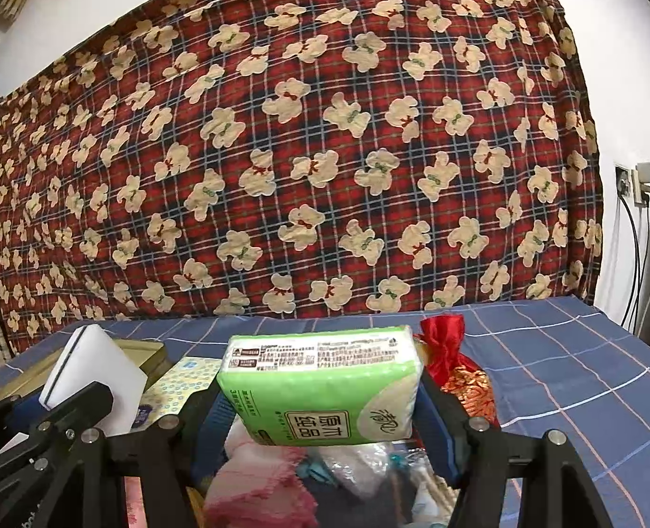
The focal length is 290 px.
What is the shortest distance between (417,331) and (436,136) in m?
0.315

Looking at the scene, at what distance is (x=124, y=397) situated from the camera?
12.4 centimetres

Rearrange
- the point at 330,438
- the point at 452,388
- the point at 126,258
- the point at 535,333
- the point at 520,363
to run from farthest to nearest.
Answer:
1. the point at 126,258
2. the point at 535,333
3. the point at 520,363
4. the point at 452,388
5. the point at 330,438

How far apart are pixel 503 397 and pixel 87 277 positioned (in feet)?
2.510

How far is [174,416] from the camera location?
0.071 metres

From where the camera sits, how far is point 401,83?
0.398 meters

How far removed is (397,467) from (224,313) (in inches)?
16.18

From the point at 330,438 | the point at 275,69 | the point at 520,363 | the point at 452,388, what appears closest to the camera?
the point at 330,438

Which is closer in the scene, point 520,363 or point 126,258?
point 520,363

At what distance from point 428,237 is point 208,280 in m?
0.381

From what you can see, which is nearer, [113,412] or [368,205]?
[113,412]

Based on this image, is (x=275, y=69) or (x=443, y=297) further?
(x=443, y=297)

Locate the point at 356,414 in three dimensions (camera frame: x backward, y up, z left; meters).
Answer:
(-0.088, -0.051, -0.011)

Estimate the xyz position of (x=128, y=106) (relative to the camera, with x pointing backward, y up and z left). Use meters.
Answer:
(-0.417, 0.325, 0.386)

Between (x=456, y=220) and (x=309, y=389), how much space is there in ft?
1.444

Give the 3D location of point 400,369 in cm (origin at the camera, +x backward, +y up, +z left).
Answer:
(-8.3, -3.2, -2.3)

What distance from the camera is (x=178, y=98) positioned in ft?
1.333

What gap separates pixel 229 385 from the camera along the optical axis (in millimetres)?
87

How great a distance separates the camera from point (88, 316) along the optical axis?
1.775 ft

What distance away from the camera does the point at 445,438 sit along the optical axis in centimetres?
6.5

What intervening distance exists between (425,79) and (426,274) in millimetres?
338

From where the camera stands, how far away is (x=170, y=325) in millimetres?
473

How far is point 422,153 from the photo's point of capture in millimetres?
430
